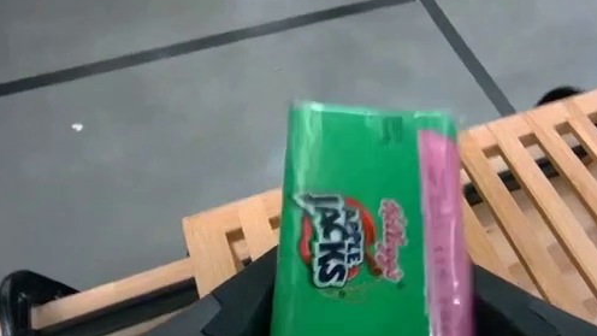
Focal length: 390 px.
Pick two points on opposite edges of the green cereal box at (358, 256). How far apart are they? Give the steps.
Actual size: about 3.6 cm
Endpoints: (279, 256), (465, 256)
Apparent size = 465 - 279 = 186 px
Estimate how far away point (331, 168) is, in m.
0.080
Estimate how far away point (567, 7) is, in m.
1.877
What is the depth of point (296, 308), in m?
0.069
